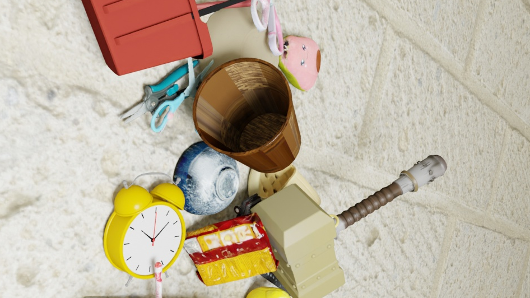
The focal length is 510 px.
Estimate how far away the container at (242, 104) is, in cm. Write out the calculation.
Opposite edges: (256, 58), (256, 170)
True size ~ 16.1 cm
Size in the image = 170 - 58 = 112 px
Depth = focal length * true size / size in the image = 510 * 16.1 / 112 = 73.3 cm
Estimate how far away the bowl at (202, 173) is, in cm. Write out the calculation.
Opposite edges: (202, 141), (202, 215)
True size ~ 11.0 cm
Size in the image = 215 - 141 = 74 px
Depth = focal length * true size / size in the image = 510 * 11.0 / 74 = 75.8 cm
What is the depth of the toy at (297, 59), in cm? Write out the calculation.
Opposite edges: (299, 36), (299, 90)
True size ~ 8.9 cm
Size in the image = 90 - 36 = 54 px
Depth = focal length * true size / size in the image = 510 * 8.9 / 54 = 84.1 cm
